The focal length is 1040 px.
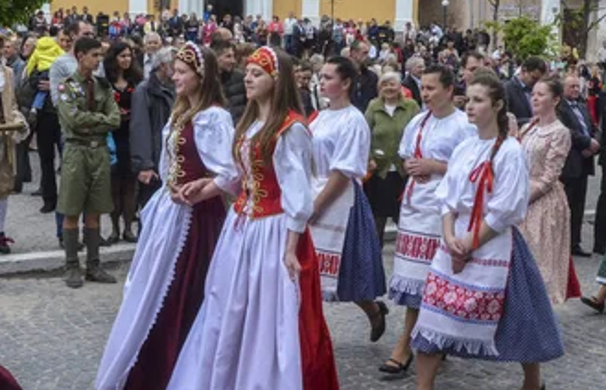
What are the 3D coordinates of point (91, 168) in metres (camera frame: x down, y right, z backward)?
(-0.22, -1.72, -8.38)

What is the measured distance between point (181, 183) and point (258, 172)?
0.66 meters

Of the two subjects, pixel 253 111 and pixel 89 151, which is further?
pixel 89 151

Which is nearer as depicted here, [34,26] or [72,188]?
[72,188]

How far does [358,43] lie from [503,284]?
8696 millimetres

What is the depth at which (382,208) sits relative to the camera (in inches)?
384

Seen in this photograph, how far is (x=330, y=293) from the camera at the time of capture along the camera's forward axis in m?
6.62

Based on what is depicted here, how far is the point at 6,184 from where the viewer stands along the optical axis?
31.1 ft

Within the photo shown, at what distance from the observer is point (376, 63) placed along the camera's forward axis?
20657mm

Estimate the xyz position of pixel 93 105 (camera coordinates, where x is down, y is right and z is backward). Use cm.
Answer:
(-75, -175, -859)

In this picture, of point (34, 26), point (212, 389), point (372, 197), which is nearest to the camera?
point (212, 389)

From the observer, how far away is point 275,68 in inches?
204

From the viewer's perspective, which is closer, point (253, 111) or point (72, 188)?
point (253, 111)

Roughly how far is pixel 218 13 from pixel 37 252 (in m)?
35.4

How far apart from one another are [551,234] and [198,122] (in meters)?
3.28

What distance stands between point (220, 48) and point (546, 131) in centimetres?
422

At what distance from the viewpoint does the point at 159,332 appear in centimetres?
545

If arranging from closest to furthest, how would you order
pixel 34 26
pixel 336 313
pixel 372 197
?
pixel 336 313
pixel 372 197
pixel 34 26

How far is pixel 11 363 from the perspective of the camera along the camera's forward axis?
20.8 feet

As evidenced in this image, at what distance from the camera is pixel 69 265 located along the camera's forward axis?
8.55 meters

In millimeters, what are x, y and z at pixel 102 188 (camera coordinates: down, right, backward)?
(-51, -1643, -8450)

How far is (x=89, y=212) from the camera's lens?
8.52 m

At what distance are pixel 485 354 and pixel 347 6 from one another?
40475 millimetres
